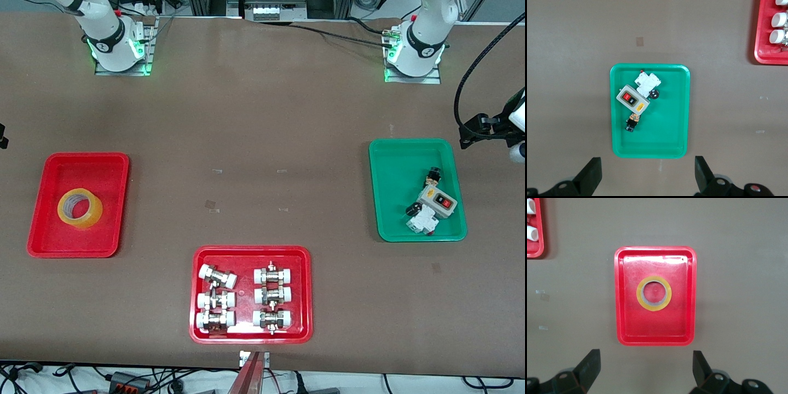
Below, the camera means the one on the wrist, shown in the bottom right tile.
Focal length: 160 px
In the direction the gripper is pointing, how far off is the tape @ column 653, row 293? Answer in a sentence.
Counting only the direction the gripper points, the tape @ column 653, row 293 is ahead of the jaw tips by 39.0 centimeters.
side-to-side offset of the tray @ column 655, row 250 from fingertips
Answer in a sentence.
To be in line with the tray @ column 655, row 250, the fingertips should slide 0.4 centimeters to the right.
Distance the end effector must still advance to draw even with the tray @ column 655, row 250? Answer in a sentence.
The fingertips would draw even with the tray @ column 655, row 250 after a forward move of 36.1 centimeters.
